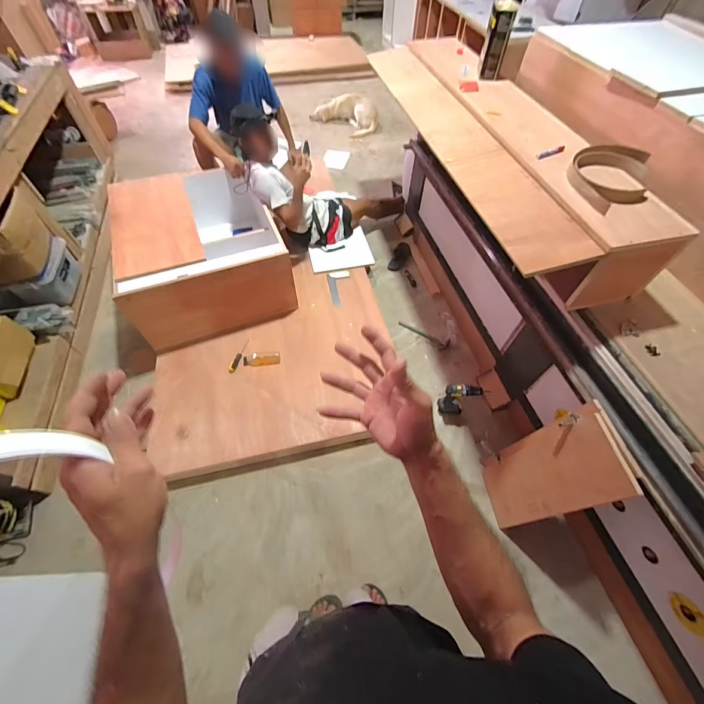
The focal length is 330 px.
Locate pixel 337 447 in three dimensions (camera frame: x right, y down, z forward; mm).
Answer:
(-66, 430, 1502)

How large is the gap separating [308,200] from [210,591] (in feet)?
6.663

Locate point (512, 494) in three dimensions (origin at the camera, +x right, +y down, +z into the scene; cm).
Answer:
(62.8, 55.8, 130.3)

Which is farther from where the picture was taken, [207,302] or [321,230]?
[321,230]

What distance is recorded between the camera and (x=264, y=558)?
1336mm

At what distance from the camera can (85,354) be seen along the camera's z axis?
1.818 m

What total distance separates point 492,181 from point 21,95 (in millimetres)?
2350

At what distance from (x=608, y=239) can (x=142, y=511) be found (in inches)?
48.32

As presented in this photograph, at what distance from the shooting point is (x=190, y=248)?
5.268 feet

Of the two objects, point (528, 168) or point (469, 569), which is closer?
point (469, 569)

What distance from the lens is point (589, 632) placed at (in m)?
1.175

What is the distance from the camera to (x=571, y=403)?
1267 millimetres

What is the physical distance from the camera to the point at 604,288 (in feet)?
3.544

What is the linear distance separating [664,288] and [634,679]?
4.369 feet

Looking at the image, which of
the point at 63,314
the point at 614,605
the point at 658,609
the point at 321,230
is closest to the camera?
the point at 658,609

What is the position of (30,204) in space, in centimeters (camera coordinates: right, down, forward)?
(-149.6, -68.7, 154.8)

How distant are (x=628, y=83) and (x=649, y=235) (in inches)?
28.44

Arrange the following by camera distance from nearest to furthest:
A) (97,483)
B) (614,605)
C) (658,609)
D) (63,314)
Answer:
1. (97,483)
2. (658,609)
3. (614,605)
4. (63,314)

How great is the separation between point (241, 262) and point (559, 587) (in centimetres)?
191.3

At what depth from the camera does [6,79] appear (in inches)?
68.24

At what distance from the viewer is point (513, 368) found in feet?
5.055

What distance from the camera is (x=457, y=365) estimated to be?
1.862m

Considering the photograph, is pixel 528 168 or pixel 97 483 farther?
pixel 528 168
